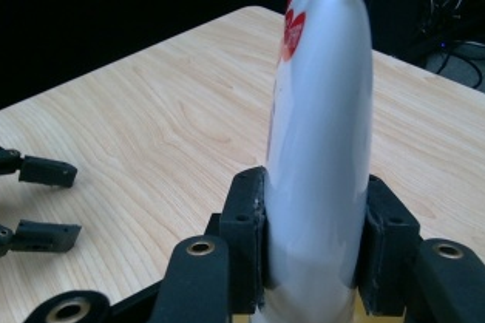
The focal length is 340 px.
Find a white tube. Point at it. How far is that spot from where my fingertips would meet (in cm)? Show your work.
Where the fingertips would meet: pixel (303, 204), depth ≈ 11.2 cm
White tube: pixel (320, 139), depth ≈ 6.5 cm
Ahead = object depth - fingertip depth = 6.5 - 11.2 = -4.7 cm
Right of the fingertips ≈ -0.1 cm
Down from the fingertips ≈ -1.5 cm
Straight-line distance = √(ahead² + right² + down²) = √((-4.7)² + (-0.1)² + (-1.5)²) = 4.9 cm
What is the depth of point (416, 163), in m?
0.29
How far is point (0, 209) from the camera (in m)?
0.29
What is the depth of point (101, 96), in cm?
39.9
